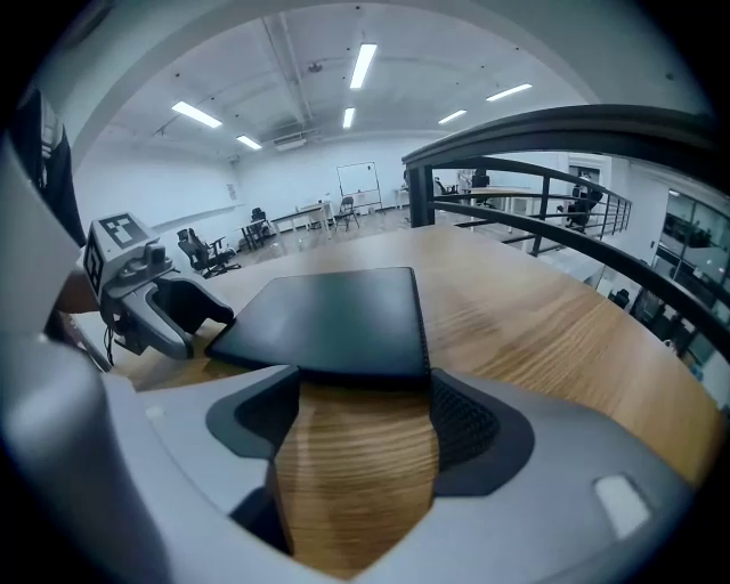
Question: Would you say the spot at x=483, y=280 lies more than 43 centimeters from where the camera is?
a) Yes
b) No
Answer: b

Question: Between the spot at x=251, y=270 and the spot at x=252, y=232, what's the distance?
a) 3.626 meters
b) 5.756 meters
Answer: b

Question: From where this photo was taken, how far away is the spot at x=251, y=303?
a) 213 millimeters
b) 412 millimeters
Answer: a

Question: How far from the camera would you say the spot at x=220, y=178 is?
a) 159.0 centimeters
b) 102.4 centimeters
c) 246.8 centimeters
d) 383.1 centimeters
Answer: d

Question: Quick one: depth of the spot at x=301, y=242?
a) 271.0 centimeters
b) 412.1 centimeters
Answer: b

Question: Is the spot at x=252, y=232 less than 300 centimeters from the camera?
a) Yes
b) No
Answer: b

